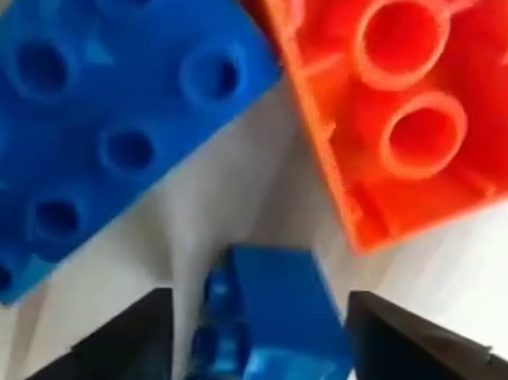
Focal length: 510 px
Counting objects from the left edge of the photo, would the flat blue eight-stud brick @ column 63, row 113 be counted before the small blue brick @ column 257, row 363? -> yes
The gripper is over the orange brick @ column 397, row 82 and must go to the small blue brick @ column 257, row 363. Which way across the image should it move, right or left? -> left
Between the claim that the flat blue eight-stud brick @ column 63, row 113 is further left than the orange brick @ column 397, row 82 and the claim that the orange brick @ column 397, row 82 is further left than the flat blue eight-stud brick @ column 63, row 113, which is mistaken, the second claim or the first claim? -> the second claim
